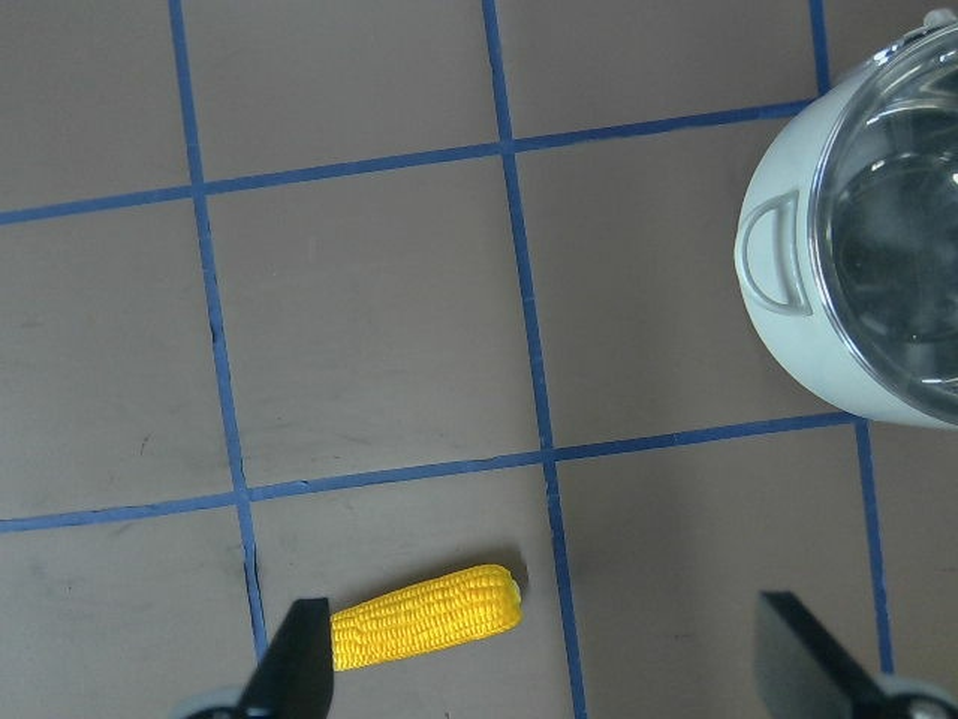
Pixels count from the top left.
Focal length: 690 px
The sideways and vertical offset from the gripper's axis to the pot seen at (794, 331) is one hundred eighty-seven millimetres right and forty-six millimetres up.
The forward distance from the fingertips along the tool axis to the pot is two hundred ninety millimetres.
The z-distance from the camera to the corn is four hundred ninety-four millimetres.
